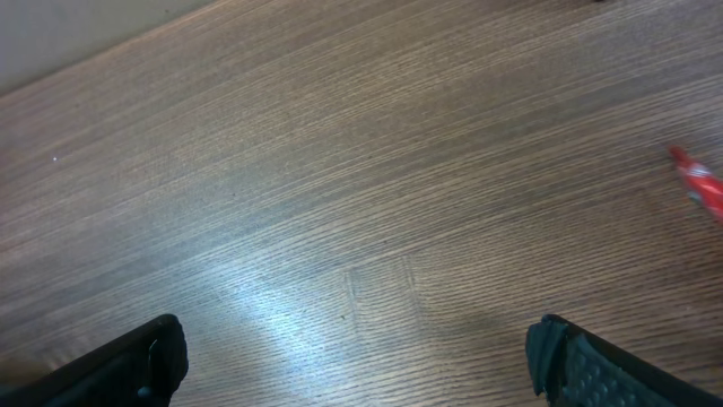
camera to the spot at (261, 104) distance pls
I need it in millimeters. About 287mm from the camera.
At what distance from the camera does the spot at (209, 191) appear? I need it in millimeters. About 273mm.
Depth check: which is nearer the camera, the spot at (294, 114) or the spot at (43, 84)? The spot at (294, 114), by the look of it.
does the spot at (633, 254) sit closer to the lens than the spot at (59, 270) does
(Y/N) Y
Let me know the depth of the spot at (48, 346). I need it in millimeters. Estimated at 268mm.
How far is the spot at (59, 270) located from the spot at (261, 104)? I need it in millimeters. Roughly 209mm.
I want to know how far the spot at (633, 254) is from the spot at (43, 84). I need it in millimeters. Best guess: 528mm.
